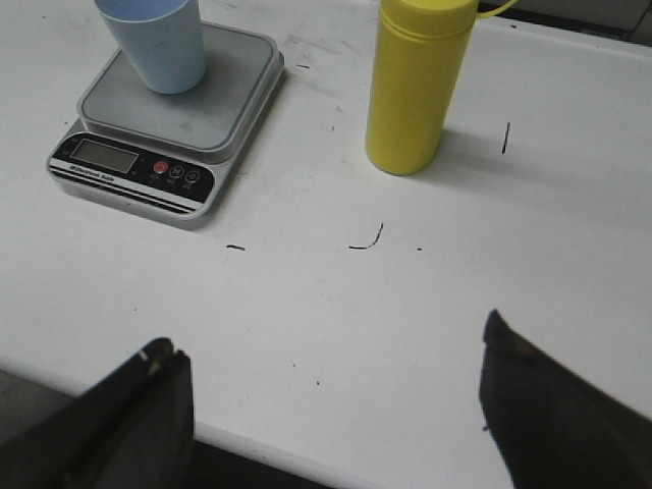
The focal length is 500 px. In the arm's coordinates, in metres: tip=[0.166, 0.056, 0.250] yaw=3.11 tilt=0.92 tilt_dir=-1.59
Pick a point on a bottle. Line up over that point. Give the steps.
Bottle: at (413, 86)
Where the gripper would land: (343, 484)
Offset right in the picture: about 0.056 m
Offset up in the picture: about 0.231 m
Picture right, in the arm's axes = (cos(yaw), sin(yaw)) = (cos(3.11), sin(3.11)) = (-1.000, 0.032)
Picture up, in the arm's axes = (-sin(yaw), cos(yaw)) = (-0.032, -1.000)
Move = offset right * picture right + offset up * picture up = 0.056 * (-1.000, 0.032) + 0.231 * (-0.032, -1.000) = (-0.063, -0.229) m
Target = tip + move = (0.166, 0.056) + (-0.063, -0.229) = (0.103, -0.173) m
Length of the move = sqrt((-0.063)^2 + (-0.229)^2) = 0.238 m
Already lined up (within 0.02 m)? 0.238 >= 0.02, so no
